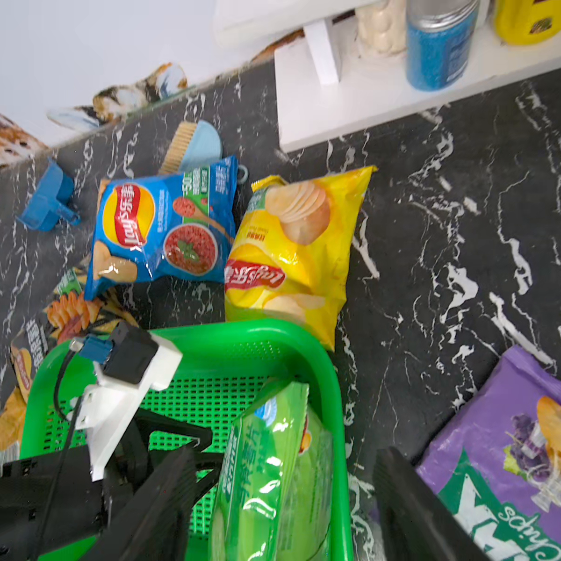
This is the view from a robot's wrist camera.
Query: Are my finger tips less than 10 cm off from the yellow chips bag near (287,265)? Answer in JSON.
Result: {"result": false}
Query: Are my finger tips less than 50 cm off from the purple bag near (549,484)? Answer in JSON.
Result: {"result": true}
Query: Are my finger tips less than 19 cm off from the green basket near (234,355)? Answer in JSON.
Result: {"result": false}
